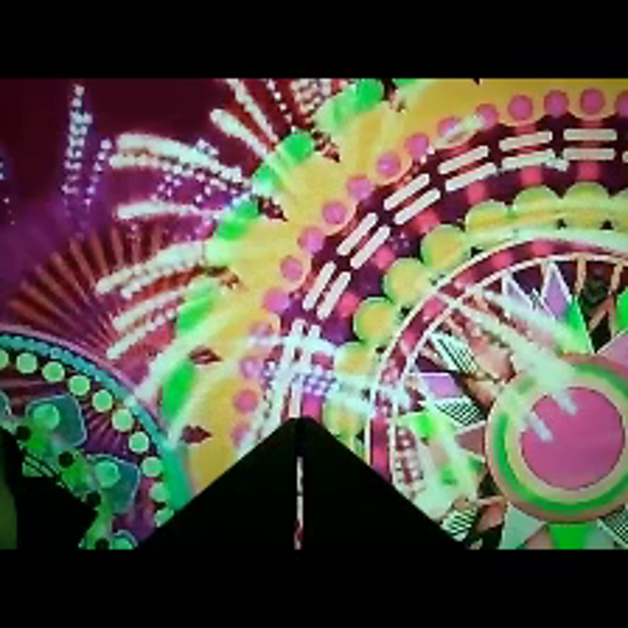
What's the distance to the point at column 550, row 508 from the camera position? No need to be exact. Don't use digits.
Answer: nineteen inches
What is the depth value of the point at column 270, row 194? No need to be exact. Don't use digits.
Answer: nineteen inches
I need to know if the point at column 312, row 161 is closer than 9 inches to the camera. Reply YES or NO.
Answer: NO
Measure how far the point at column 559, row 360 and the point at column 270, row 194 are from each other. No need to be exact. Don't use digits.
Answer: nine inches
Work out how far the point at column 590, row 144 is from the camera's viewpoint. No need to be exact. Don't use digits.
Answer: eighteen inches
